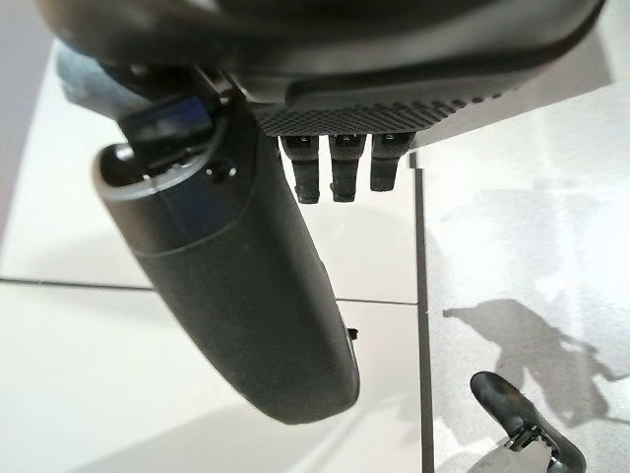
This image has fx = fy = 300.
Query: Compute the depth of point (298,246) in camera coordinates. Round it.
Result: 0.07m
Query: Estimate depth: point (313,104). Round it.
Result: 0.06m
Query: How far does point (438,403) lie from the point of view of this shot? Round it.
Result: 0.63m
